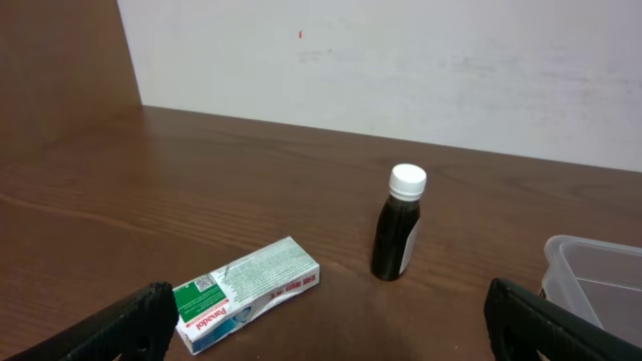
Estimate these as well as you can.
### Is the white cap's width under 0.01 metres? (yes/no)
no

### Please tell me the depth of the white cap as seen from the camera. Use meters. A rough figure will do.
0.27

### what is distance of the green-and-white Panadol box to the camera
Use meters. A rough figure will do.
0.26

